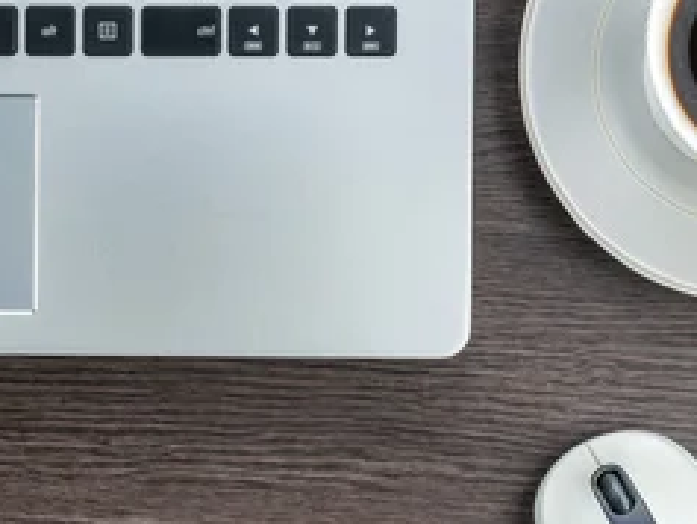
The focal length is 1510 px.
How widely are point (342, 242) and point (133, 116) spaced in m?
0.09

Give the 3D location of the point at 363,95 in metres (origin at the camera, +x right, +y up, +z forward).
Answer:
(0.00, 0.06, 0.55)

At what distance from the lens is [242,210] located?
0.55m

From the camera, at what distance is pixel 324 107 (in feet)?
1.81

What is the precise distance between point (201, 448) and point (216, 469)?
1cm

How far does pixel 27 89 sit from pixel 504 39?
186 millimetres

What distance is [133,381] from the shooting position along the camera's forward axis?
1.95ft

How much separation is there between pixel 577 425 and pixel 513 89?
0.13m

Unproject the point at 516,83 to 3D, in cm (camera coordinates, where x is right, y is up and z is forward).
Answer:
(6, 7, 60)

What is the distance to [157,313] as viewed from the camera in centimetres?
55

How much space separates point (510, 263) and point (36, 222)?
0.60 ft

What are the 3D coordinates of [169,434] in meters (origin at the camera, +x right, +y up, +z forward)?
(-0.07, -0.07, 0.59)

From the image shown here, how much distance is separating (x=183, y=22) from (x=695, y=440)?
257 mm

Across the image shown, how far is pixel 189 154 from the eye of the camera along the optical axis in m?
0.55

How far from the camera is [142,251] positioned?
1.81 feet

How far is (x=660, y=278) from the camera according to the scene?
23.1 inches

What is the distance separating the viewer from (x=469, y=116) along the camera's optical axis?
0.56m

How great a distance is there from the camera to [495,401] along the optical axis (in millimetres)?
601
